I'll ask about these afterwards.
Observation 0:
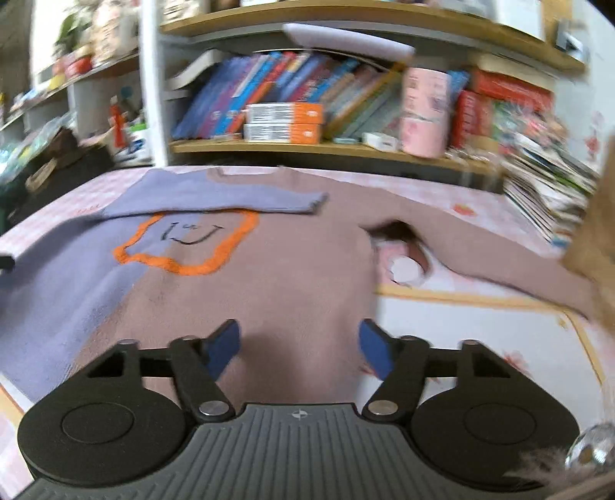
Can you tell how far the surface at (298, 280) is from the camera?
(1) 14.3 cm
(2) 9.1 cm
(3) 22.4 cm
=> (3)
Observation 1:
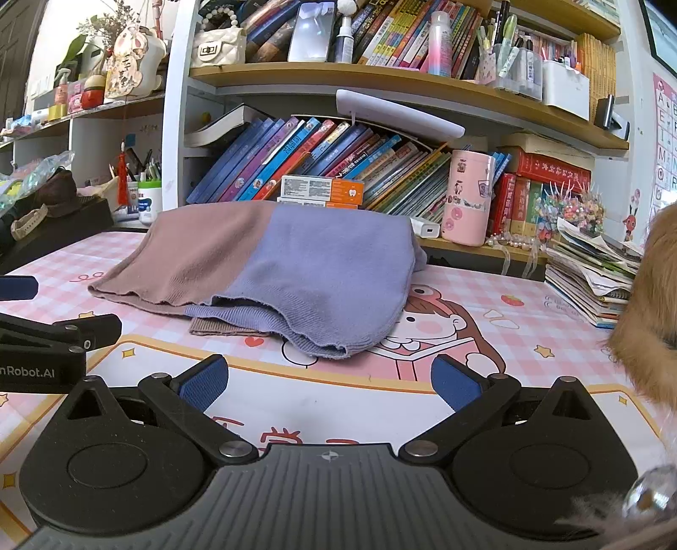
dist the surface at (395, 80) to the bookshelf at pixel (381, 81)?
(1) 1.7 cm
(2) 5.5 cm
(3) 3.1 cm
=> (3)
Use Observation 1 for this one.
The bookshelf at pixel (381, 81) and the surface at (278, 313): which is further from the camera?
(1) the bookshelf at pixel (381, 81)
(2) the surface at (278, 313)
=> (1)
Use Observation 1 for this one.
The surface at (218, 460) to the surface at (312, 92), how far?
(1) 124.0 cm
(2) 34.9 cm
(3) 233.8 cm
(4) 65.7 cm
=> (4)
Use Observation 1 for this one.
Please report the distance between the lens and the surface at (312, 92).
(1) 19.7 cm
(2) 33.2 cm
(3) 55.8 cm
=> (3)
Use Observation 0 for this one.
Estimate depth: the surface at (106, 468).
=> 3.2 cm
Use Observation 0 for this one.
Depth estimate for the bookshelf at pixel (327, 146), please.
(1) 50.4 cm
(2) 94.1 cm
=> (1)
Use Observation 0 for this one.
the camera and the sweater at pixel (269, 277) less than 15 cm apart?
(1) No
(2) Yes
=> (1)
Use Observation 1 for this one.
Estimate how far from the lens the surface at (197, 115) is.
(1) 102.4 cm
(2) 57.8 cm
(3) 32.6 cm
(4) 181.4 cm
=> (2)
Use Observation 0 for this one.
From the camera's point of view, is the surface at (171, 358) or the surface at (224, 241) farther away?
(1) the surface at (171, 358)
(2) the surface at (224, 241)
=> (2)
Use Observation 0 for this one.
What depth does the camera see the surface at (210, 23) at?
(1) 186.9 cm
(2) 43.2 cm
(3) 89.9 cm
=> (2)
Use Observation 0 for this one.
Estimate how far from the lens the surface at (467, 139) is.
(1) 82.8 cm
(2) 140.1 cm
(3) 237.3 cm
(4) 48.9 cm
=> (4)
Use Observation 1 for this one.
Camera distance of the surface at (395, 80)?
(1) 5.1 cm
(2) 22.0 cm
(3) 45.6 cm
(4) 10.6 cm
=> (3)
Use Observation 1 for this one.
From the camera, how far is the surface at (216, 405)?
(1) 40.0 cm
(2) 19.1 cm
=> (2)
